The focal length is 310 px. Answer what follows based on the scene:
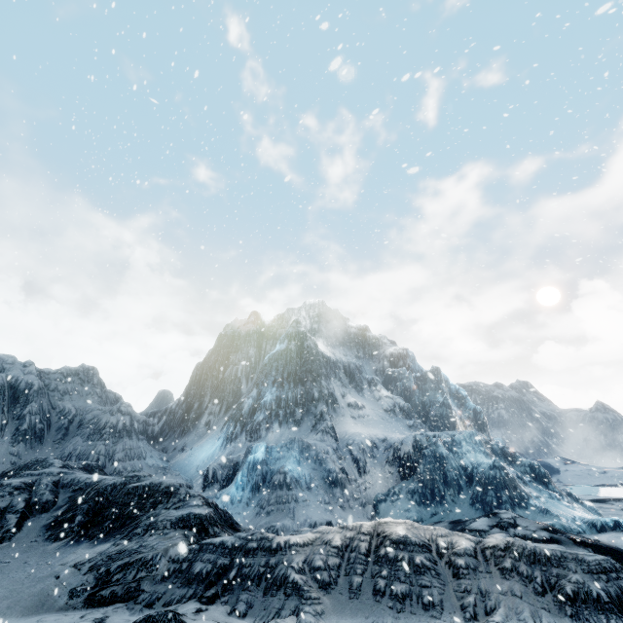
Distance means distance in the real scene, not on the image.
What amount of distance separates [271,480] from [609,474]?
2479 inches

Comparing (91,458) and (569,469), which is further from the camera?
(569,469)

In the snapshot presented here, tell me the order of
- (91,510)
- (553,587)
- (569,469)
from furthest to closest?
(569,469) → (91,510) → (553,587)

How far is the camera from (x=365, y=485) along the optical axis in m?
20.5

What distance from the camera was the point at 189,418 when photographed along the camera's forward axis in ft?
128

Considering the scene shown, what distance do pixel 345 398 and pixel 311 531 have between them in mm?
25074

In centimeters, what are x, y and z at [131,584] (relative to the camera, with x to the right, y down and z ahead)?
(-461, 701, 799)

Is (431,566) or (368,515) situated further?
(368,515)

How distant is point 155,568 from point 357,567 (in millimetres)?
5444

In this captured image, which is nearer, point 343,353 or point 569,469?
point 343,353

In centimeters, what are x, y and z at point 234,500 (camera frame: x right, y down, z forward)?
(-462, 1129, 1858)

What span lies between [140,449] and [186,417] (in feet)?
41.5

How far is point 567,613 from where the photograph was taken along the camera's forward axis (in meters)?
5.86

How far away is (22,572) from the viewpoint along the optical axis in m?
8.42

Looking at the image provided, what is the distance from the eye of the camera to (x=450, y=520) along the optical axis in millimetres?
16547

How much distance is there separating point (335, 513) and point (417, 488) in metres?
5.70

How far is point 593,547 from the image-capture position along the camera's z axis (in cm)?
1127

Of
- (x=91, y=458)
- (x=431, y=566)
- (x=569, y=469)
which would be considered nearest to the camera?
(x=431, y=566)

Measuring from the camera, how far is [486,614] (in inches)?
247

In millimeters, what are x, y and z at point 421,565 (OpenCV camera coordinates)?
(2742, 6293, 7730)

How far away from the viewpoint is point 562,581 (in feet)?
21.0

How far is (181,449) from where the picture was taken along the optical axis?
34594mm

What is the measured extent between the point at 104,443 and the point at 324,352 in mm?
27027
